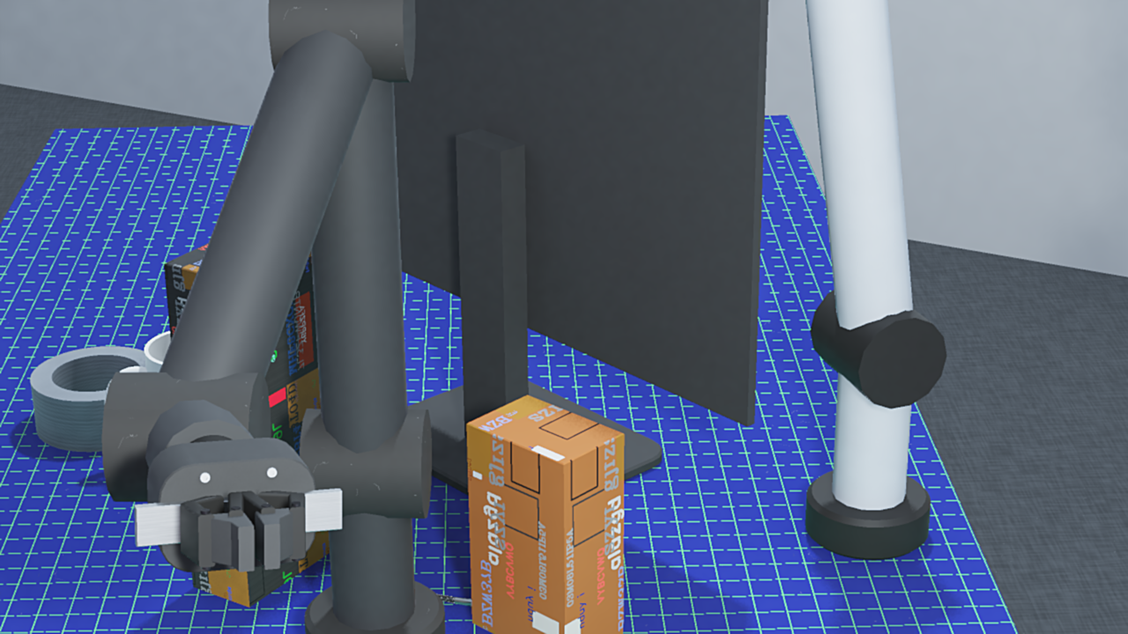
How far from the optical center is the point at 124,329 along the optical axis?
2010 millimetres

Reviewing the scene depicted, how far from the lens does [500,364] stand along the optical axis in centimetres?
170.7

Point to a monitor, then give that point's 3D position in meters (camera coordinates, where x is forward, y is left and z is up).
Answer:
[587, 197], at (1.606, -0.018, 0.092)

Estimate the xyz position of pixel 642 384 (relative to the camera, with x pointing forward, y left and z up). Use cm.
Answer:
(189.0, -7.1, -6.1)

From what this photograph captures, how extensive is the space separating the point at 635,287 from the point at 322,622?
35.1cm

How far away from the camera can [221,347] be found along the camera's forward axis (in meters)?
1.190

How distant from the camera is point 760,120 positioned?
144.9 centimetres

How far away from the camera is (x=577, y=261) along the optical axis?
1637 mm

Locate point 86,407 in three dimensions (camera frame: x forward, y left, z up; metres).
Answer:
(1.759, 0.402, -0.076)

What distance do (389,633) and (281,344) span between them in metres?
0.225

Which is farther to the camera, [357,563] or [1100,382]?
[1100,382]

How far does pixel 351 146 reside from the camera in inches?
51.38

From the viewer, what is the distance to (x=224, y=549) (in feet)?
3.343

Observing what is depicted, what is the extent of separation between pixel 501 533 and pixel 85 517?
39.7 cm

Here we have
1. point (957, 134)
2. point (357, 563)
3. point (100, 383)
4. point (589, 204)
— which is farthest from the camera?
point (957, 134)

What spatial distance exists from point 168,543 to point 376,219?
34.4 cm

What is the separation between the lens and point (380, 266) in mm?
1345

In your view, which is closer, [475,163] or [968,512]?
[475,163]
